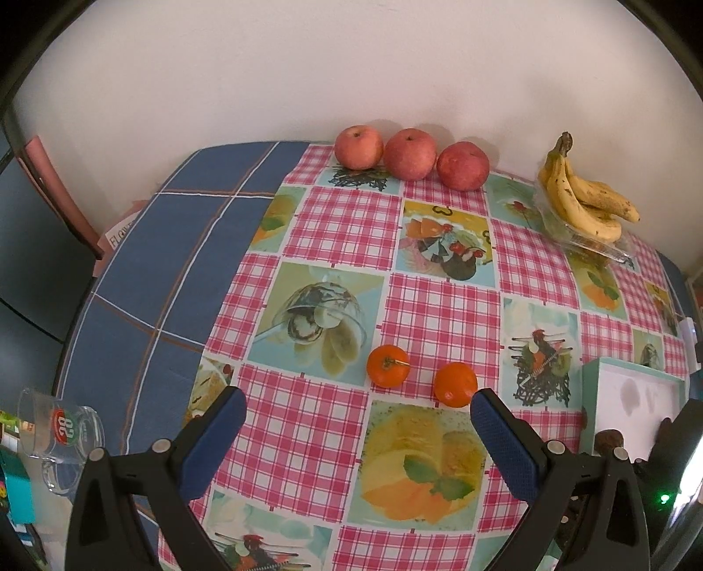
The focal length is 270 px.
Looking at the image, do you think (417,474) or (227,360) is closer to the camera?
(417,474)

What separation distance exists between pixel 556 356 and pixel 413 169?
0.294 metres

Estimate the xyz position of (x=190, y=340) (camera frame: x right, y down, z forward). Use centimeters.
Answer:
(-17.7, 3.3, 24.8)

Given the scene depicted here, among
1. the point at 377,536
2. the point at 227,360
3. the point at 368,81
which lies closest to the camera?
the point at 377,536

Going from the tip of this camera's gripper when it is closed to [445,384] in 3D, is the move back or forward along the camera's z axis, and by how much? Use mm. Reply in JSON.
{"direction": "forward", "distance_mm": 73}

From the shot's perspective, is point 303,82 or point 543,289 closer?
point 543,289

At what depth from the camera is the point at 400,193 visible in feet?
1.105

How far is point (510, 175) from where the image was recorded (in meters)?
0.370

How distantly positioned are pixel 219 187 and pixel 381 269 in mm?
302

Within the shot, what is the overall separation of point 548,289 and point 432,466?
0.239 meters

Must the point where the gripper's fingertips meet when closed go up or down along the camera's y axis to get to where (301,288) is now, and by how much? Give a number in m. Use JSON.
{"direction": "up", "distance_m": 0.056}

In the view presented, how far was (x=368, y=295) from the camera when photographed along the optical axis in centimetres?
26.8

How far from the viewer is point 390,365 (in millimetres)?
208

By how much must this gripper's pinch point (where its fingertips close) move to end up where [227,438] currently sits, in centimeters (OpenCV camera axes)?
(-4.9, 1.4, -4.5)

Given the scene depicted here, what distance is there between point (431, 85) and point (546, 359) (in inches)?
15.74

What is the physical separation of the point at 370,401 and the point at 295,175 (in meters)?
0.324

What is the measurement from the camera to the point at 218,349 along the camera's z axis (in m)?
0.244

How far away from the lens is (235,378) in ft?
0.758

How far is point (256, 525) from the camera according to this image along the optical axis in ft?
0.552

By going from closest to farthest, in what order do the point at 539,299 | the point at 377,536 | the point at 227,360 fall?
the point at 377,536, the point at 227,360, the point at 539,299

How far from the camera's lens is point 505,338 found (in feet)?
0.803

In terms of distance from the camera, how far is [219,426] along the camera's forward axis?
8.1 cm

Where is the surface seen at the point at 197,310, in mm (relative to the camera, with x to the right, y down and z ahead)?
(-177, 2, 264)

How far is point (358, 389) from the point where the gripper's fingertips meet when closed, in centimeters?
10.4

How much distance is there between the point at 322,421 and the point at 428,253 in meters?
0.204

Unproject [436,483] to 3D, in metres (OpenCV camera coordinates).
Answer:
(0.068, 0.149, 0.188)

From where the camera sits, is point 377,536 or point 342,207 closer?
point 377,536
